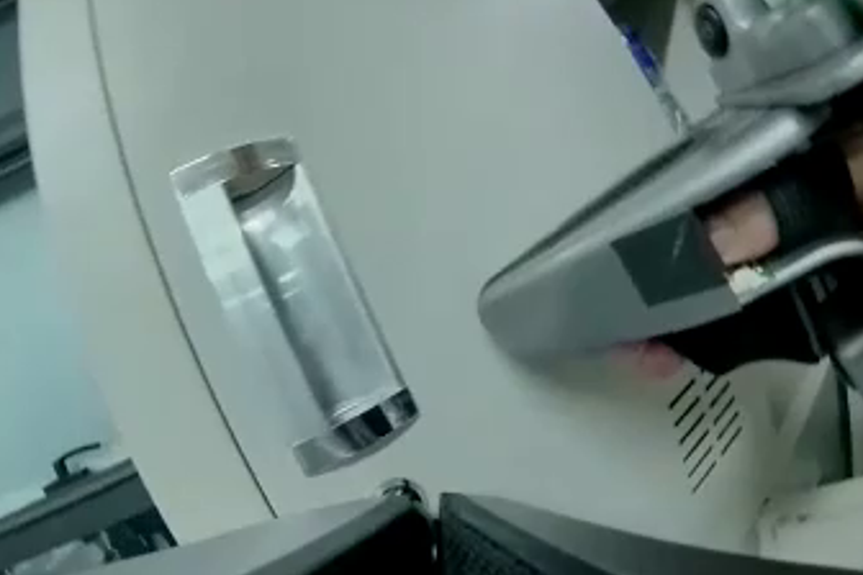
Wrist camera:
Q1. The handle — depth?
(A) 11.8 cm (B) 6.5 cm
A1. A

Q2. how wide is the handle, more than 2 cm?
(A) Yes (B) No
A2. A

